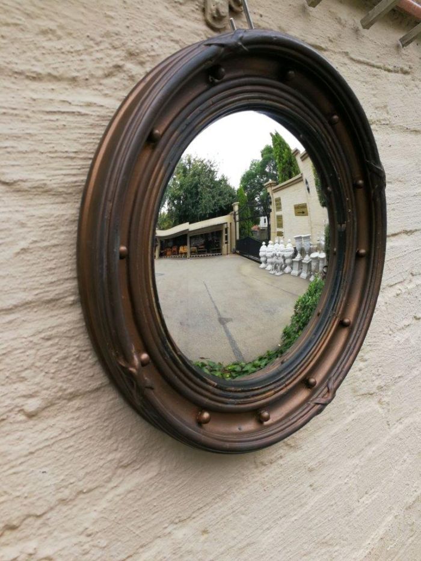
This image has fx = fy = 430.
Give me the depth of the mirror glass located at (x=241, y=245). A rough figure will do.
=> 46 cm
